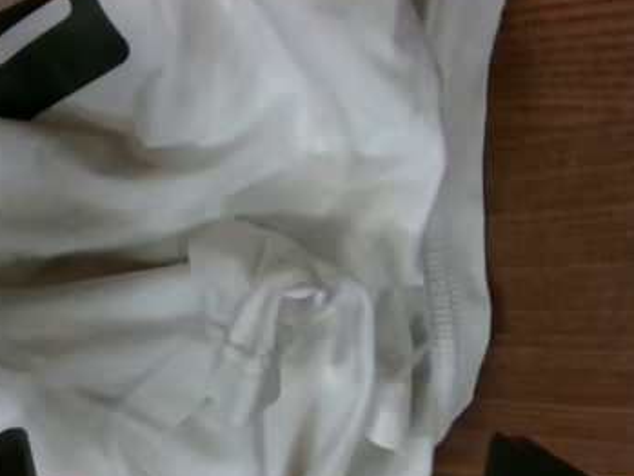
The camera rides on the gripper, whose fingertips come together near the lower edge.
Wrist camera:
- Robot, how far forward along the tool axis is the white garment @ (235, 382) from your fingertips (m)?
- around 0.092 m
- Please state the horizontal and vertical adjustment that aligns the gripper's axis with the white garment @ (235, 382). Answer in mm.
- 13 mm left, 56 mm down
